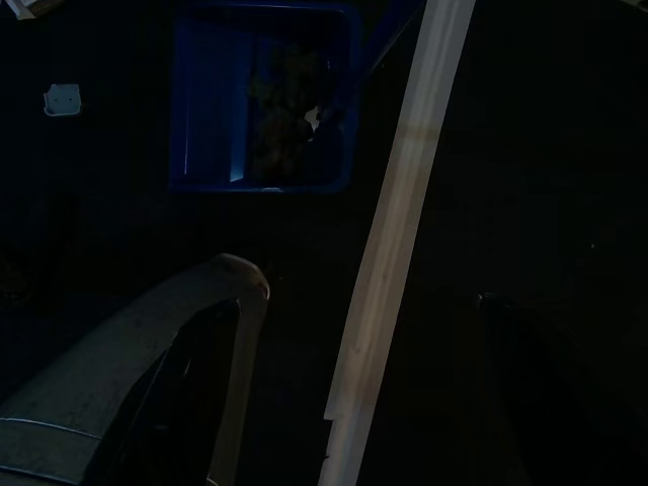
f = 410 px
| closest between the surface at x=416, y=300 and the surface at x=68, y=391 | the surface at x=68, y=391 |
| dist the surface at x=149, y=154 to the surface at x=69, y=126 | 0.113 m |
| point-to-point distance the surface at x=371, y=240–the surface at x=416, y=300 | 0.116 m |
